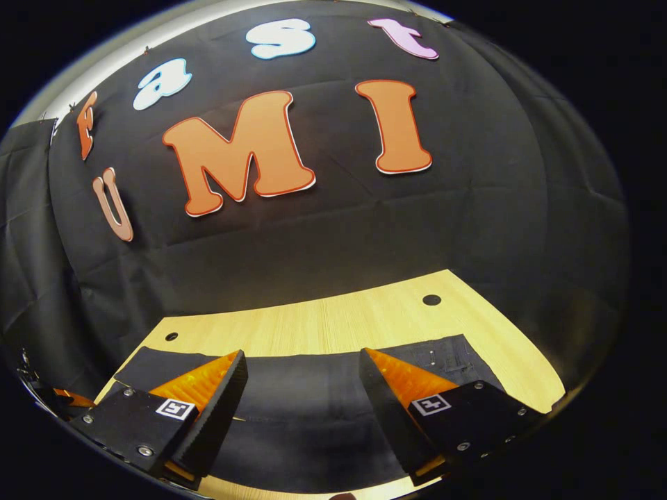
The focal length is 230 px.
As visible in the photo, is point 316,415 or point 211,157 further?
point 211,157

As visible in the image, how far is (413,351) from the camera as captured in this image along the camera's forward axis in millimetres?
401

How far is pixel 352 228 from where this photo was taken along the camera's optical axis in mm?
597

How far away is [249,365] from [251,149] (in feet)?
1.896

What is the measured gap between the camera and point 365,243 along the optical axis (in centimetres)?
62.3

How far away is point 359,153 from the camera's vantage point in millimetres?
515

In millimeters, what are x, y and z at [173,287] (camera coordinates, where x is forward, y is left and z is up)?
(595, 531, -144)

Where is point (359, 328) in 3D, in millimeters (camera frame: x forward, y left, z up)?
(526, -71, -220)

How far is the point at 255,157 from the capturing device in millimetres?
466

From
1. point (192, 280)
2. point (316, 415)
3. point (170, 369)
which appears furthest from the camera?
point (192, 280)

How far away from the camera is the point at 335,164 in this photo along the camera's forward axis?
1.697ft

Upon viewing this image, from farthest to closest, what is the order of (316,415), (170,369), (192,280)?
(192,280), (170,369), (316,415)

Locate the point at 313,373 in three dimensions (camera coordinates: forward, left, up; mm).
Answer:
(384, 31, -281)

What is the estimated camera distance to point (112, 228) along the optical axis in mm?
453

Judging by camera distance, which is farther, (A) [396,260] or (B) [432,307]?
(A) [396,260]

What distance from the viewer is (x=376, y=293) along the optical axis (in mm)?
680

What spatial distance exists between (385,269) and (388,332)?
0.791ft

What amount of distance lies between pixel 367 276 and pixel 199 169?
0.587 meters

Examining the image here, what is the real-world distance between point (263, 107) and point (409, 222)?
519mm

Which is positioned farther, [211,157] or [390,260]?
[390,260]

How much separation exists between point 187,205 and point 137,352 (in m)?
0.571

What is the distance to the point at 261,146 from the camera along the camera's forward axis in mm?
458

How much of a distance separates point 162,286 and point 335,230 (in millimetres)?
615
